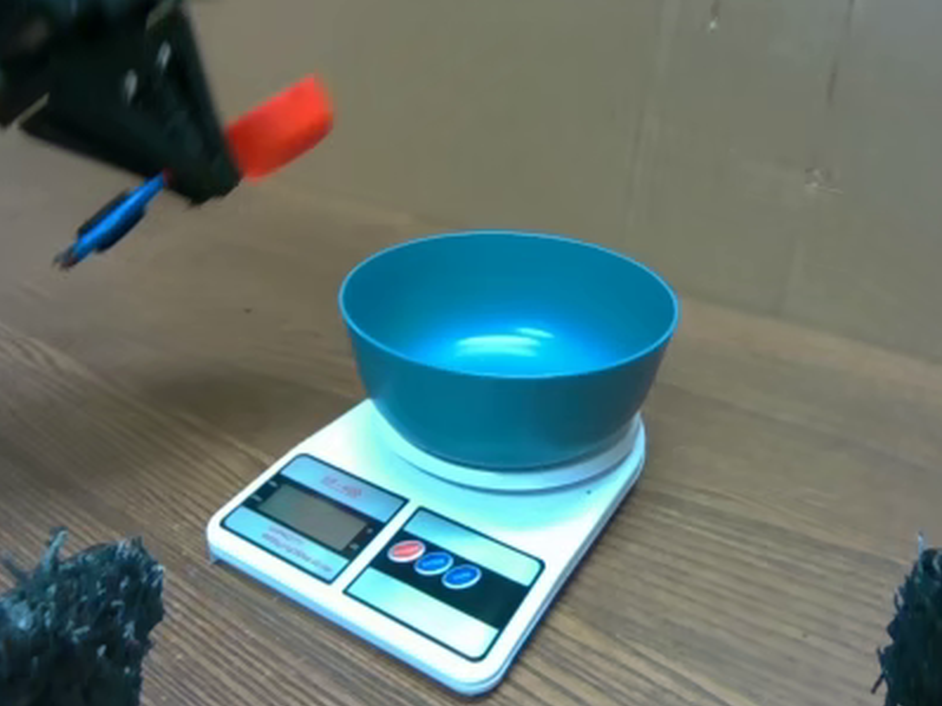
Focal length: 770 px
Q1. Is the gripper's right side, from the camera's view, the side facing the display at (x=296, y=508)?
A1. no

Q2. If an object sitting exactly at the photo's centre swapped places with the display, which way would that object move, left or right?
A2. left

